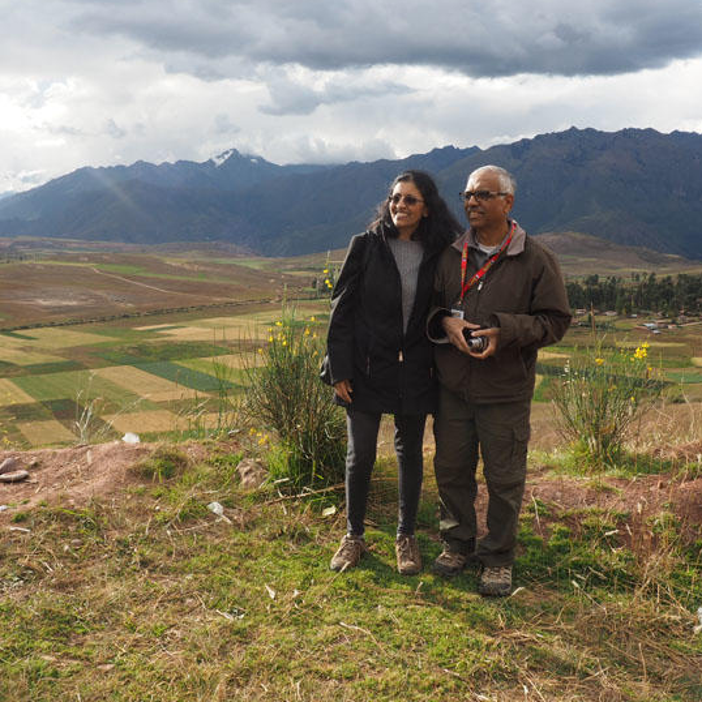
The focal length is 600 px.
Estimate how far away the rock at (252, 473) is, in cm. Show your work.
Endpoints: (236, 471), (267, 471)
Physical span: about 25.1 cm
Span in pixels = 267 - 236 = 31 px
Depth = focal length * physical span / span in pixels = 600 * 25.1 / 31 = 485.8 cm
